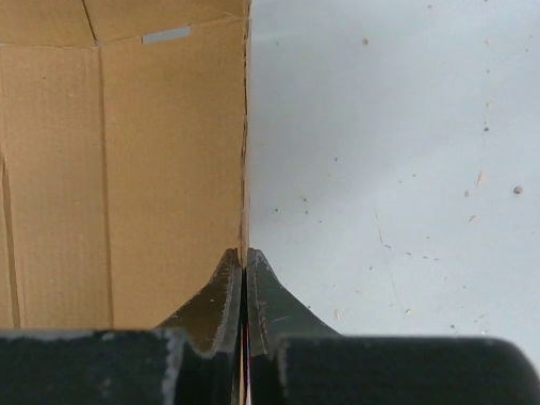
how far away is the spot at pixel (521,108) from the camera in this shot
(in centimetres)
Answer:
33.8
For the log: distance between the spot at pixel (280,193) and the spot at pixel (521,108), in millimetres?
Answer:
213
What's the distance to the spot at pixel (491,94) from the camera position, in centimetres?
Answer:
32.5
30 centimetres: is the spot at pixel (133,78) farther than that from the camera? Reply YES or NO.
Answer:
NO
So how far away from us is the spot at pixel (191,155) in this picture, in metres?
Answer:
0.222
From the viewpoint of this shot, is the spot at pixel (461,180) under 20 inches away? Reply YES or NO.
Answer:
YES
